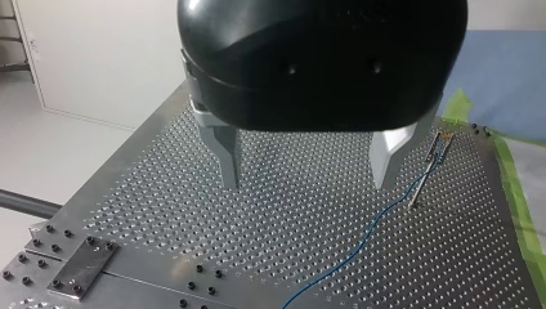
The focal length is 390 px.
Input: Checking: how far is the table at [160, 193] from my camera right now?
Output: 70.6 cm
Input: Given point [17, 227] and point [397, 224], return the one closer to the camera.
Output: point [397, 224]
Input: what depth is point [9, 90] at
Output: 210.5 cm
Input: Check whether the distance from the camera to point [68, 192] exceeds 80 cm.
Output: yes
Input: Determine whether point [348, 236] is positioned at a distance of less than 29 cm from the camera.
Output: no
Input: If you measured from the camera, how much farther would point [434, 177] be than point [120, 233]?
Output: 23.1 cm
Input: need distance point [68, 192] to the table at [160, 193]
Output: 111.6 cm
